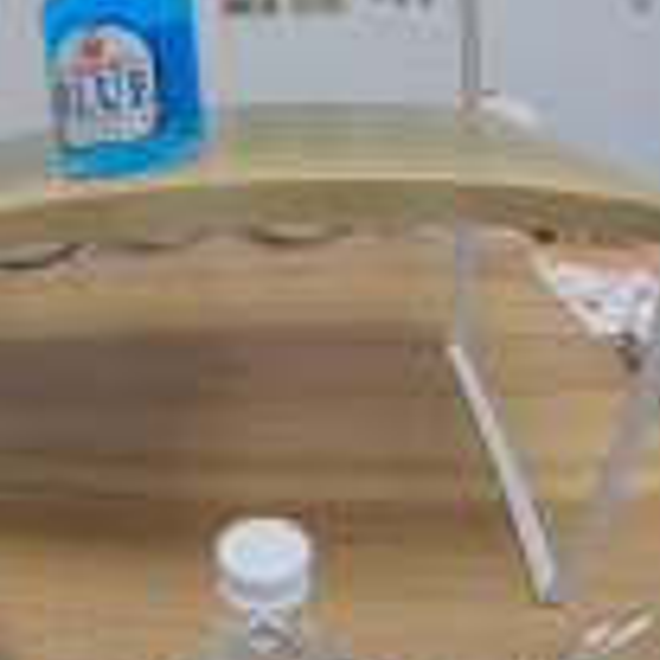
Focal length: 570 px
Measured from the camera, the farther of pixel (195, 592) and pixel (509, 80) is pixel (509, 80).
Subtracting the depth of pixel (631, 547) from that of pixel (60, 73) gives -10.4 cm.
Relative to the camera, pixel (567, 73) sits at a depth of 176.5 cm.
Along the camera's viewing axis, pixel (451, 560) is 21.7 cm out.
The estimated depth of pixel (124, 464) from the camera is 26.5 cm.
